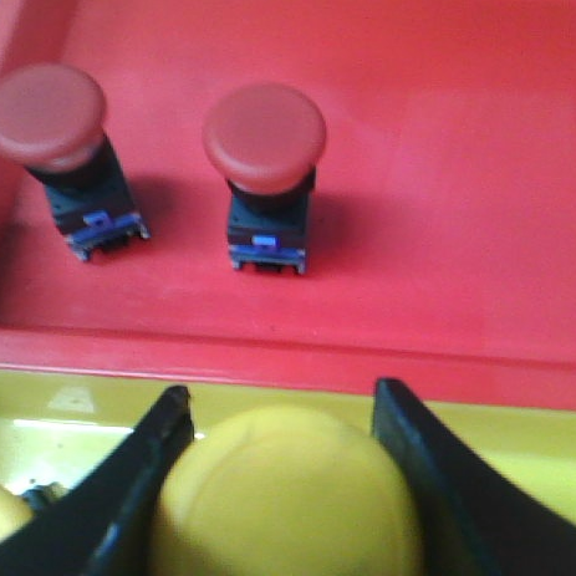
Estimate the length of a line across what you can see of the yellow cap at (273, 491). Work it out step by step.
Real size ≈ 3.4 cm
Endpoints: (162, 491), (408, 491)
Apparent size = 408 - 162 = 246 px
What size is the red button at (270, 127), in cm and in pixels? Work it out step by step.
Real size ≈ 3.7 cm
Endpoints: (228, 179), (300, 92)
Apparent size = √((300 - 228)² + (179 - 92)²) = 113 px
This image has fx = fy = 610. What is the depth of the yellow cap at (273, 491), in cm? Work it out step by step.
Distance = focal length × real size / apparent size = 610 × 3.4 / 246 = 8.4 cm
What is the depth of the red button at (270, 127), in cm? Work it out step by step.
Distance = focal length × real size / apparent size = 610 × 3.7 / 113 = 20.0 cm
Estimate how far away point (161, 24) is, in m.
0.31
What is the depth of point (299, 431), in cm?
9.0
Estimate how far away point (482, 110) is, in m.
0.28
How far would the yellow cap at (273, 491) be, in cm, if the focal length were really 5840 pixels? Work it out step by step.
Distance = focal length × real size / apparent size = 5840 × 3.4 / 246 = 80.7 cm
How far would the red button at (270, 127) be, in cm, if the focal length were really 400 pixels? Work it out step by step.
Distance = focal length × real size / apparent size = 400 × 3.7 / 113 = 13.1 cm
